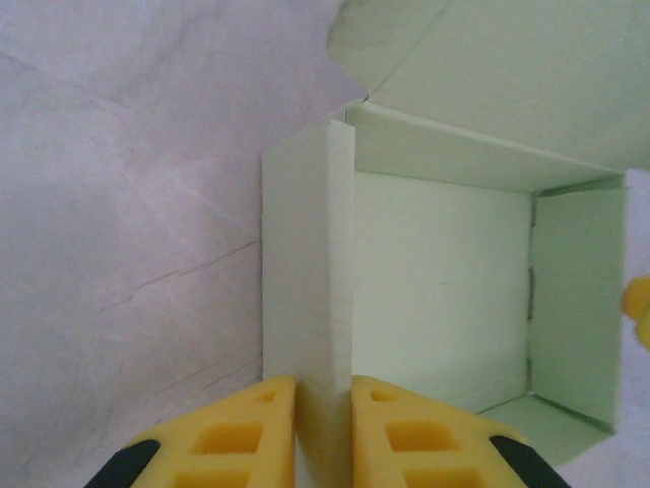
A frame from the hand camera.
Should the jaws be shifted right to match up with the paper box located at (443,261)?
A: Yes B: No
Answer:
A
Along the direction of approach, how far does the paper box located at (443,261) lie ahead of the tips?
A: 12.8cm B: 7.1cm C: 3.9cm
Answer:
B
